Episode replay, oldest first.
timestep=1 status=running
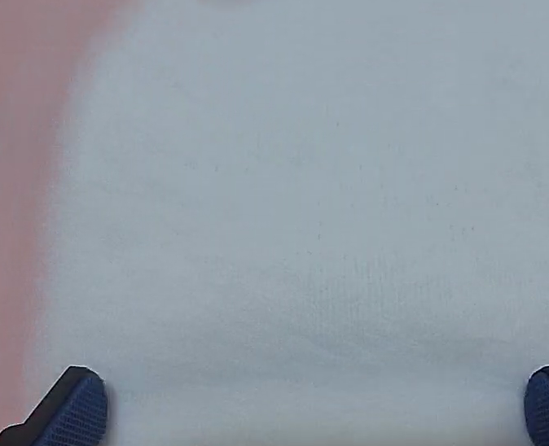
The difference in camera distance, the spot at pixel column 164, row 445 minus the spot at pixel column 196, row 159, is -1.9 inches.
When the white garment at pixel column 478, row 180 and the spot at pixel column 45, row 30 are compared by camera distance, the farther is the spot at pixel column 45, row 30.
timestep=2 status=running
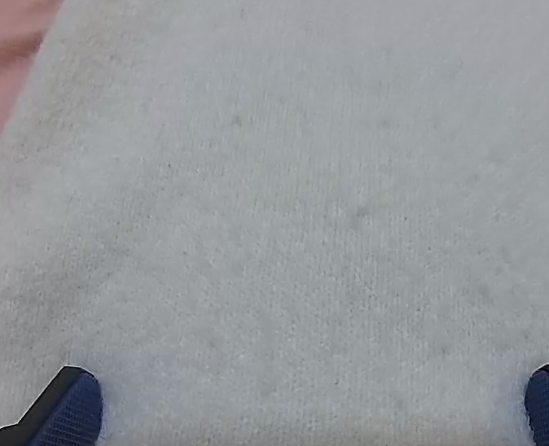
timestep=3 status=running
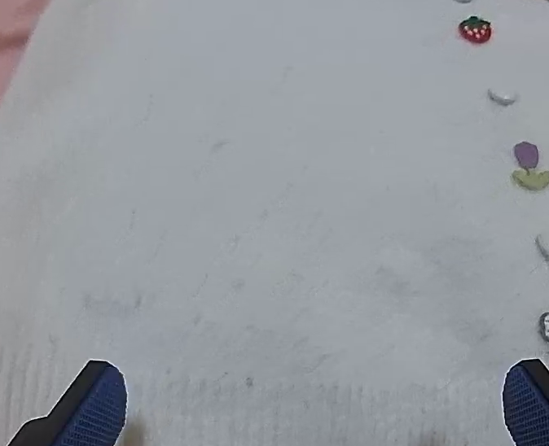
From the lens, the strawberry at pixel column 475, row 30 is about 10.2 inches away.
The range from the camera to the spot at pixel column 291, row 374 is 6.4 inches.
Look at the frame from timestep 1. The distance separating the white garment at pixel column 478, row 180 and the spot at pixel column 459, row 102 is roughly 1.3 inches.
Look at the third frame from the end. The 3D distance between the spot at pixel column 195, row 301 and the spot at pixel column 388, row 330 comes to 2.0 inches.
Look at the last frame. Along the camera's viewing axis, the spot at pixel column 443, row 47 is 9.9 inches out.
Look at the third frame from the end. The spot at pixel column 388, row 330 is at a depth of 4.7 inches.
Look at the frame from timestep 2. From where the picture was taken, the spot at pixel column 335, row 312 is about 4.0 inches away.
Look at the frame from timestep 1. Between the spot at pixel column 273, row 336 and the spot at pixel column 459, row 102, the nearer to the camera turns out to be the spot at pixel column 273, row 336.
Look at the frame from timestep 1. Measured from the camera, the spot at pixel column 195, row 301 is 5.2 inches away.
